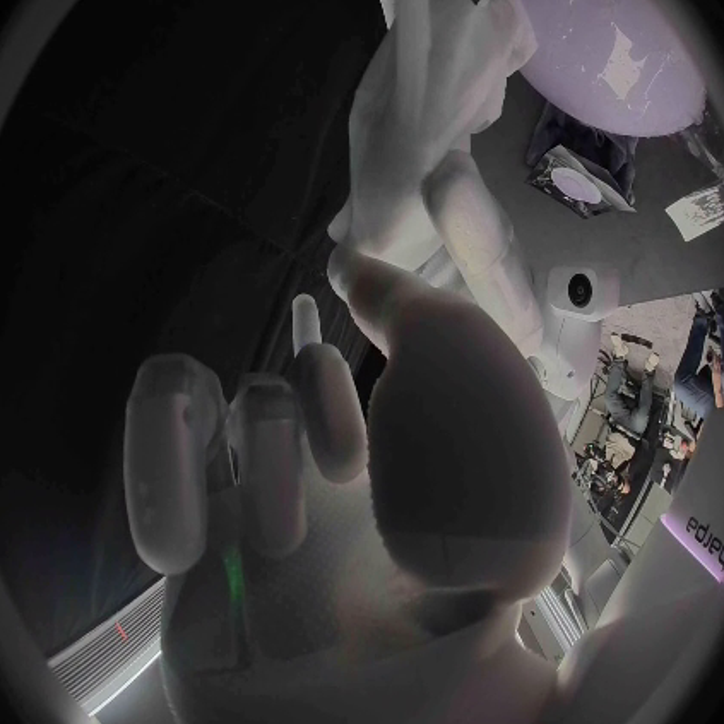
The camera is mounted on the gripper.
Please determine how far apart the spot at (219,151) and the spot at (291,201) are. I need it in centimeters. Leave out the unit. 27.3
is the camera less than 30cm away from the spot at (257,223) no
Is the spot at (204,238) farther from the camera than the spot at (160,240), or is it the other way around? spot at (204,238)
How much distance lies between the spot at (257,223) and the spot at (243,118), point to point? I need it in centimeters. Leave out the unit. 22.5
